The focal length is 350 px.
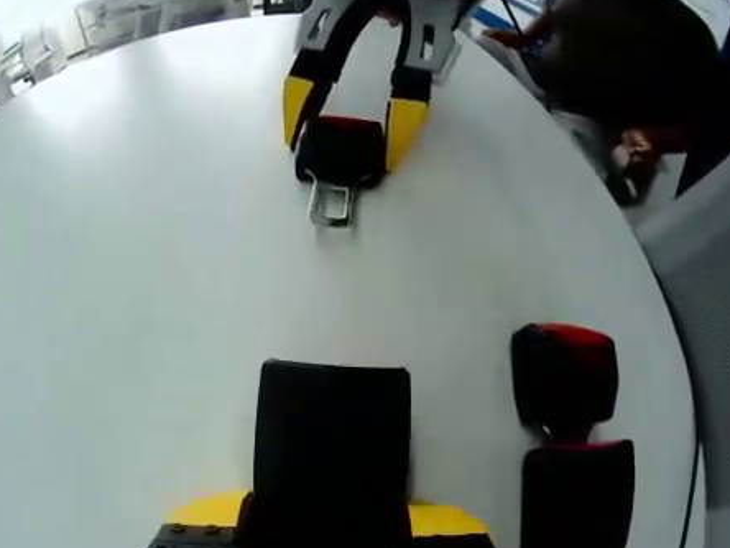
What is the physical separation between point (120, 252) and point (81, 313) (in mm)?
41

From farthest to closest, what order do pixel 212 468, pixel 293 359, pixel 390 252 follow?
1. pixel 390 252
2. pixel 293 359
3. pixel 212 468

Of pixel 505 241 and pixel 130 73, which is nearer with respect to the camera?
pixel 505 241

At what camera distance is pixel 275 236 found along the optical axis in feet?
0.573

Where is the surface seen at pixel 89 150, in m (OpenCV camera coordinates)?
(-0.224, -0.118, 0.213)

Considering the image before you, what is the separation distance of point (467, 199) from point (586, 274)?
9.1 cm

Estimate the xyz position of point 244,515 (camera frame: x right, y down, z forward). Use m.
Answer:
(-0.032, 0.065, 0.073)

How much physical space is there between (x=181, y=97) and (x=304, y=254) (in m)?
0.223

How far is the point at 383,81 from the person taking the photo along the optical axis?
295 mm

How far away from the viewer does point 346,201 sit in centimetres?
18.9

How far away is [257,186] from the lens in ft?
0.636

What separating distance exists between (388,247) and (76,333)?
0.558 ft

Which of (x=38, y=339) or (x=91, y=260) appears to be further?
(x=91, y=260)

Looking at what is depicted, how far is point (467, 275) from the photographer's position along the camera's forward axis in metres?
0.176

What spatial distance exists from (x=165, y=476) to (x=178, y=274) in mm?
98

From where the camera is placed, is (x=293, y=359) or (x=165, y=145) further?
(x=165, y=145)

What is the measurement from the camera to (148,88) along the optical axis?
0.274 metres

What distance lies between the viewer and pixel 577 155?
0.285 m

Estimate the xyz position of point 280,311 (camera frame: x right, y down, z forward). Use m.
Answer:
(-0.038, 0.017, 0.151)

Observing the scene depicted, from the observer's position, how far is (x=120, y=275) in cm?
15.2

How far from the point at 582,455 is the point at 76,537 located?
219 millimetres

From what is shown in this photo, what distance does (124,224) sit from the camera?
0.560ft

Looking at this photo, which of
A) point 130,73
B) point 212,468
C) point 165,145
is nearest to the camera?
point 212,468
